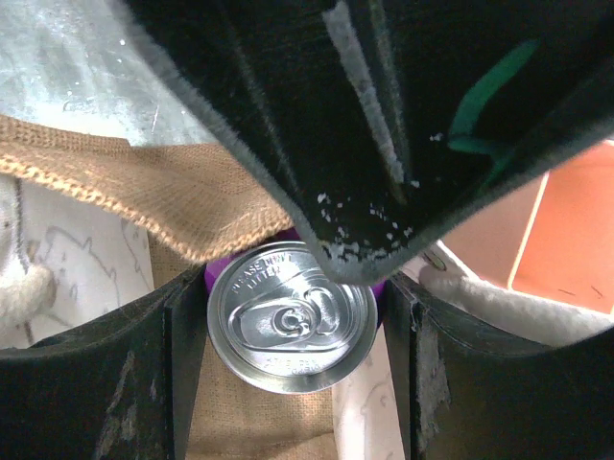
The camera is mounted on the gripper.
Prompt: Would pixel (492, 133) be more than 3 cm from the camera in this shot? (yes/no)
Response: yes

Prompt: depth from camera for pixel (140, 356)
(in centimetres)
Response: 7.5 cm

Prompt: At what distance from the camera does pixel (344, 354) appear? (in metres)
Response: 0.120 m

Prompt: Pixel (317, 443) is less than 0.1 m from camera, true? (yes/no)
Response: no

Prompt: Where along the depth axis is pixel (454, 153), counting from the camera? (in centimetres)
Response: 5.7 cm

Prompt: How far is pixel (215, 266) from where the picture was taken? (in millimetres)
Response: 119 mm

